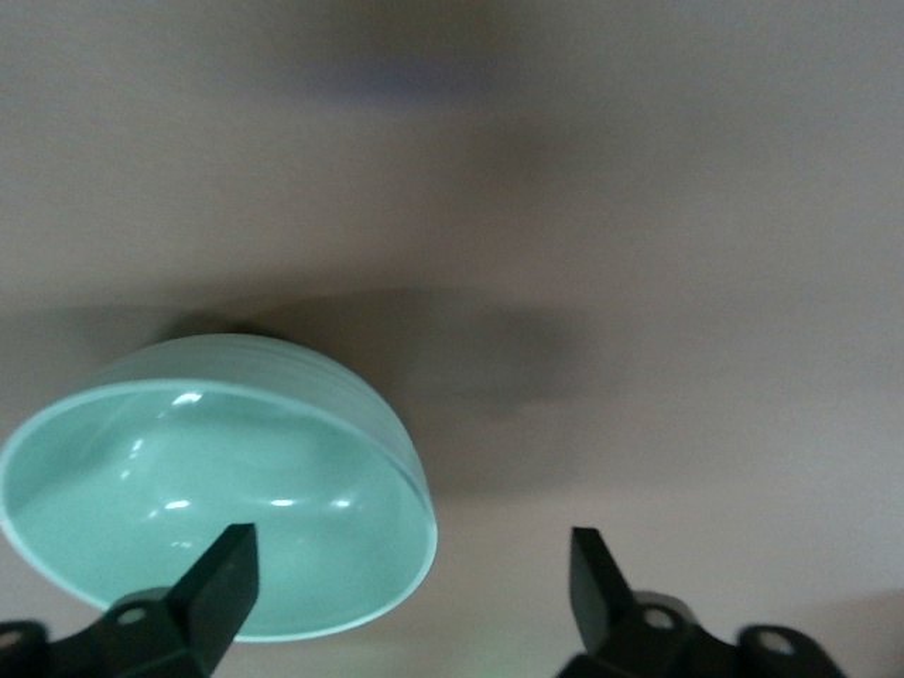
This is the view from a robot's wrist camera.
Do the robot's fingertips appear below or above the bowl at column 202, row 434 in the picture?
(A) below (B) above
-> (A)
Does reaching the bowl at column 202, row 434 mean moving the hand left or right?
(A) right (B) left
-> (B)
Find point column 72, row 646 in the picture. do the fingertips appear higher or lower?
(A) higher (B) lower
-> (A)
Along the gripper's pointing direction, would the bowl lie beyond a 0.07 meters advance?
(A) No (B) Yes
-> (A)
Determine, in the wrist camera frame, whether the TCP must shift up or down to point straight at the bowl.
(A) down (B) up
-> (B)
